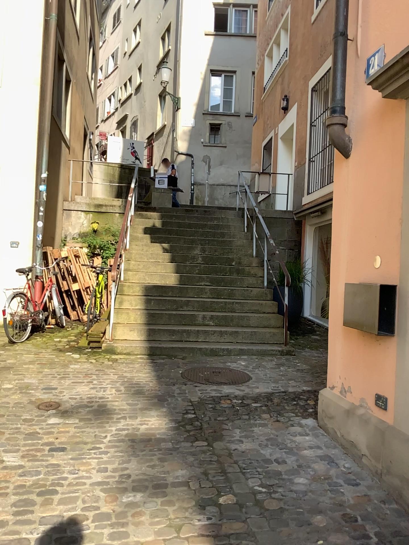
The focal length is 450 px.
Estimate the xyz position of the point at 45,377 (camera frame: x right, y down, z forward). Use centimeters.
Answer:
(-153, 101, 432)

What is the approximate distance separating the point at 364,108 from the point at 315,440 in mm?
2221

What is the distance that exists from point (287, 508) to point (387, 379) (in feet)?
2.97

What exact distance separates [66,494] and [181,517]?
2.05 feet

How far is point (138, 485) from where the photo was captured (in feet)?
8.00

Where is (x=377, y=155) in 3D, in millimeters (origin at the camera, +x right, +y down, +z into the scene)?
(1055, -710, 2779)

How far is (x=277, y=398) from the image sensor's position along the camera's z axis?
388cm

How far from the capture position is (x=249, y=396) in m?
3.94

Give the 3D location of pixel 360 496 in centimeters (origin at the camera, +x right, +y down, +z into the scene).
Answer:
(82, 119, 239)

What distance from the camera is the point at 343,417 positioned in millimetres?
2975

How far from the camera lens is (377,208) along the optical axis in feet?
9.10

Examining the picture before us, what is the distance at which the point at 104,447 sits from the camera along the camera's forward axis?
2873mm

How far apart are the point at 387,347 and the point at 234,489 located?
116 centimetres

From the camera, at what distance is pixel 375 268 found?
2781 millimetres

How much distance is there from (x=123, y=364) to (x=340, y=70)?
11.3 feet

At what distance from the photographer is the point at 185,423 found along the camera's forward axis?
330cm

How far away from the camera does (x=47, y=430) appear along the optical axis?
3.11 m
